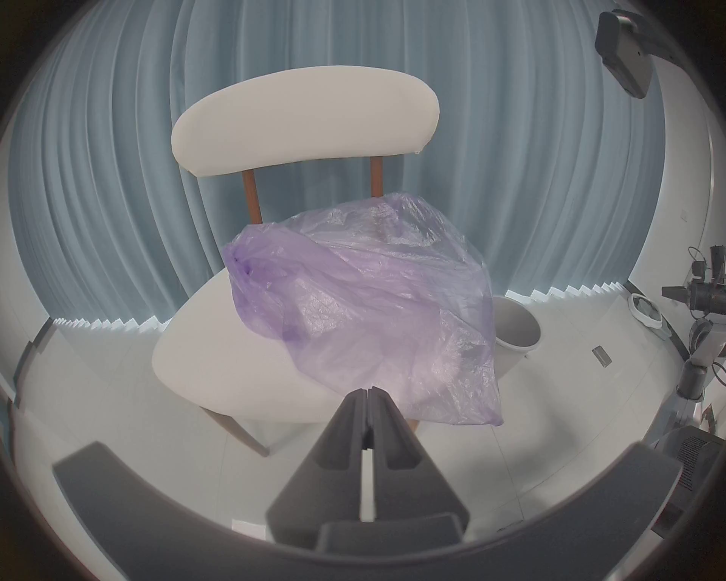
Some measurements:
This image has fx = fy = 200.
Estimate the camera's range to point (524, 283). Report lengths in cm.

85.6 cm

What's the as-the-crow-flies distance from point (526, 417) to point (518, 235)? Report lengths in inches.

27.8 in

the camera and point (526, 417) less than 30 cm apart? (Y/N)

N

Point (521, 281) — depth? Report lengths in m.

0.858 m

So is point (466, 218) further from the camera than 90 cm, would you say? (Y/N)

N

